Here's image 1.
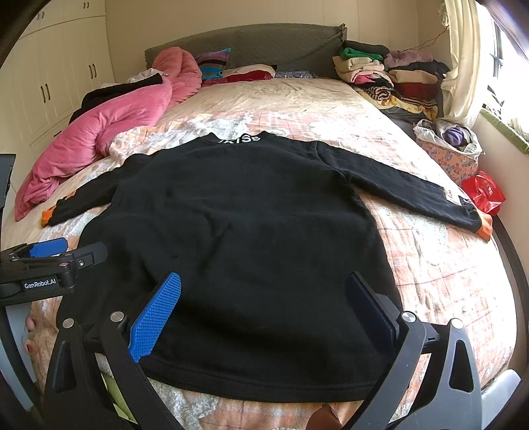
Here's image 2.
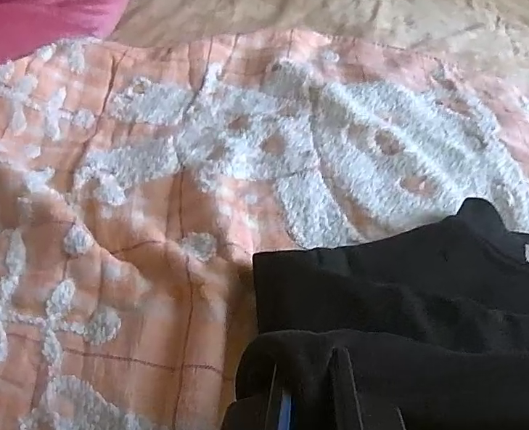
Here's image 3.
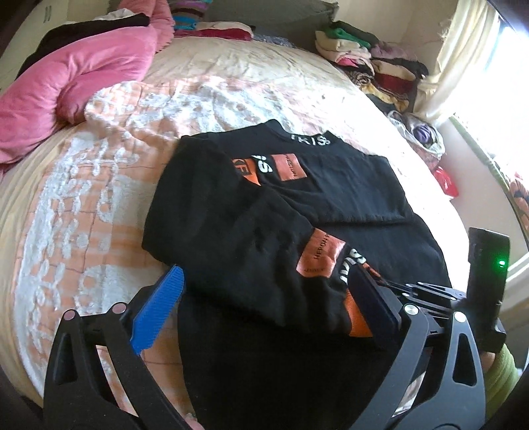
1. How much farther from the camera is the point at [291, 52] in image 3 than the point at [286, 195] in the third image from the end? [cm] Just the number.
78.0
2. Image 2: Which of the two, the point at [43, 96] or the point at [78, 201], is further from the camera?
point at [43, 96]
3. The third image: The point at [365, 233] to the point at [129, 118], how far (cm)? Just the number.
45.1
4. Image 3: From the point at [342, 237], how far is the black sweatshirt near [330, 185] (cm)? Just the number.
8.5
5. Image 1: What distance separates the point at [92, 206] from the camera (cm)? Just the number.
30.7
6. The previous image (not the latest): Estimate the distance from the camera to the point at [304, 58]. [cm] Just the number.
42.2
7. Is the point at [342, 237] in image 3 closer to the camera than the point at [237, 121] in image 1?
Yes
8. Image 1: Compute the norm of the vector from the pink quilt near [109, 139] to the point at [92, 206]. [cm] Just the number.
37.6
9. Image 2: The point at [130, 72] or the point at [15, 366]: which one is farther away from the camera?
point at [130, 72]
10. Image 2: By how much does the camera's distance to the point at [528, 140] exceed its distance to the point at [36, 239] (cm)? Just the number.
14.5
